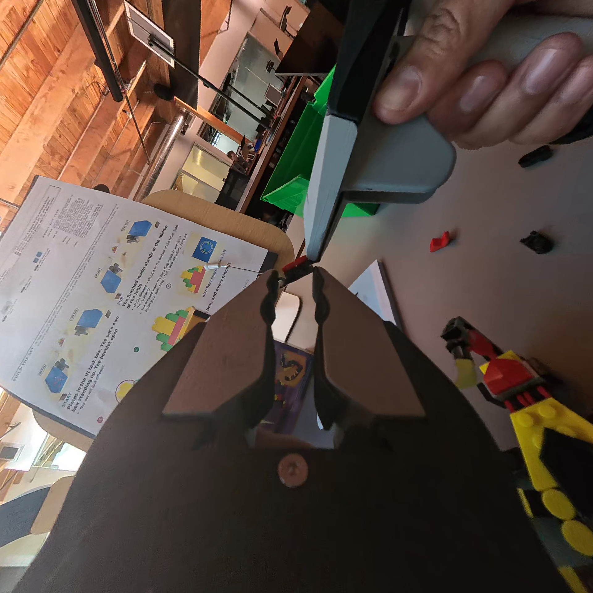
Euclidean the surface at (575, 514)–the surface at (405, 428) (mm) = 76
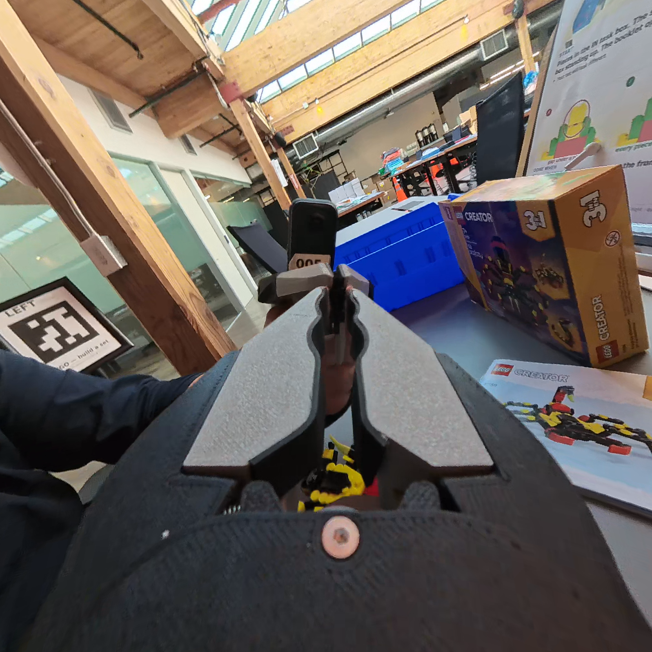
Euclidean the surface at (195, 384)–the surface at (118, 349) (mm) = 1140
